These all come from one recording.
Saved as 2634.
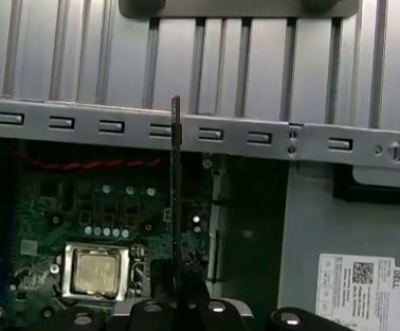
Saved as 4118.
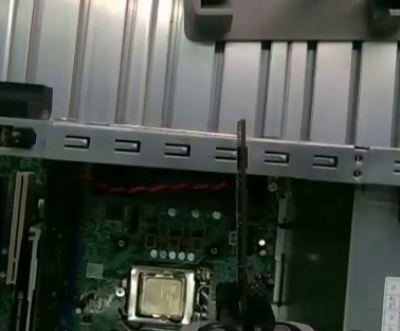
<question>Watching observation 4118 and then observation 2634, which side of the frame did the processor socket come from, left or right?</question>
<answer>Right.</answer>
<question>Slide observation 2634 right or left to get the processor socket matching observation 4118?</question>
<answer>Right.</answer>
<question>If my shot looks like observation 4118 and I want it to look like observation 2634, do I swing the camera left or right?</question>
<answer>Right.</answer>
